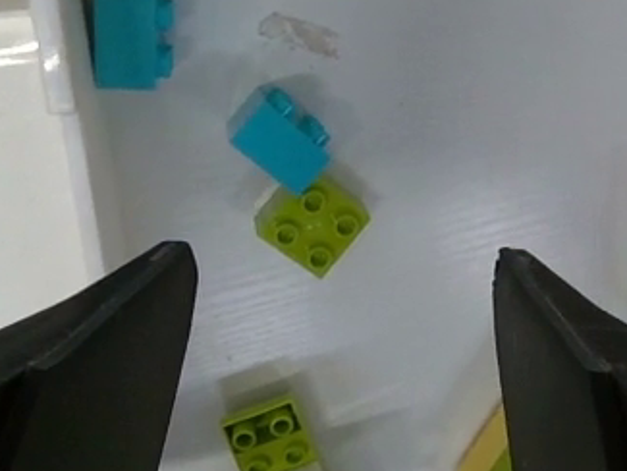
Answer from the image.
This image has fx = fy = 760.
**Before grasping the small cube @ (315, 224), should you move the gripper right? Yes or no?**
No.

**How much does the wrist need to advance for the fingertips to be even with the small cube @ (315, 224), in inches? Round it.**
Around 3in.

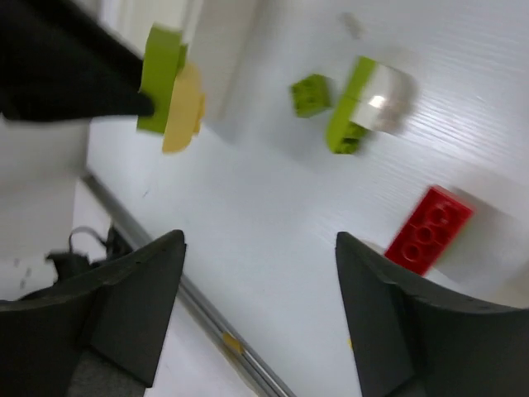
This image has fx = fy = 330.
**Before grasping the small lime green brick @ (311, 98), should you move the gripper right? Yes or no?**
Yes.

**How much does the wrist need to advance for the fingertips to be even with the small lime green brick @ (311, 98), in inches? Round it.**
Around 7in.

